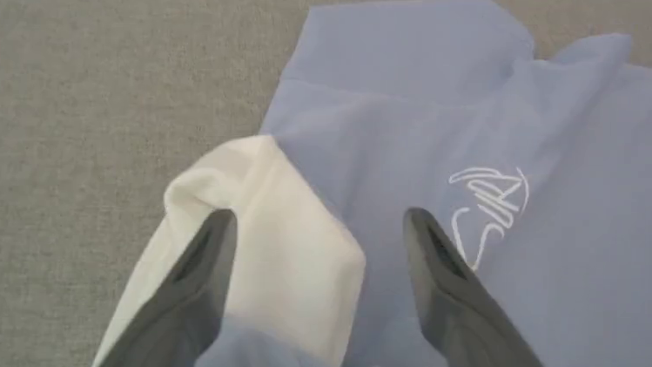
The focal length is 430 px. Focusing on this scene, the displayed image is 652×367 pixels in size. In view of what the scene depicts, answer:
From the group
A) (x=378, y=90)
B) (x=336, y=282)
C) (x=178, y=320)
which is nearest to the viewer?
(x=178, y=320)

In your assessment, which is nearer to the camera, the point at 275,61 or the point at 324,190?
the point at 324,190

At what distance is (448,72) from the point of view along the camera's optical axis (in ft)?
0.82

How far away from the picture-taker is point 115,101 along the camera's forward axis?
0.21 m

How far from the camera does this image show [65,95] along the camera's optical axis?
8.34 inches

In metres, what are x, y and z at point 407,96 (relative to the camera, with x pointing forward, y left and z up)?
(0.241, -0.046, 0.049)

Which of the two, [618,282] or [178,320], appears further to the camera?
[618,282]

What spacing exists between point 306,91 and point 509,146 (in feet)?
0.36

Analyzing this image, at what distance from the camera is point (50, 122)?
0.20 meters

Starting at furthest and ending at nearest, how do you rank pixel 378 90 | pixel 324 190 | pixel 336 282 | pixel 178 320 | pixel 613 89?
pixel 613 89
pixel 378 90
pixel 324 190
pixel 336 282
pixel 178 320

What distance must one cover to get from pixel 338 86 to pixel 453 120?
0.218 feet

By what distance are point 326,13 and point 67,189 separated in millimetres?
180

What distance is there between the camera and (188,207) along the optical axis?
168mm

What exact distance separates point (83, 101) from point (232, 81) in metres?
0.07

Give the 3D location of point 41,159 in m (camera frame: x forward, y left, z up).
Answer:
(0.193, 0.128, 0.011)

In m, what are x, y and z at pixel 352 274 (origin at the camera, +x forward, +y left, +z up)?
(0.156, -0.010, -0.033)

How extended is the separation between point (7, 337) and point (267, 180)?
0.11 m

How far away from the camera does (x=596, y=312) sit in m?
0.21

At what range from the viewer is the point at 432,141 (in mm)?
227

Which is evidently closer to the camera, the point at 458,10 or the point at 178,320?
the point at 178,320

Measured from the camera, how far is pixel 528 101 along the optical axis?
224mm

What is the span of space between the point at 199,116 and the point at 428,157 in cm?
12.0

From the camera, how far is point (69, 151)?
0.648ft
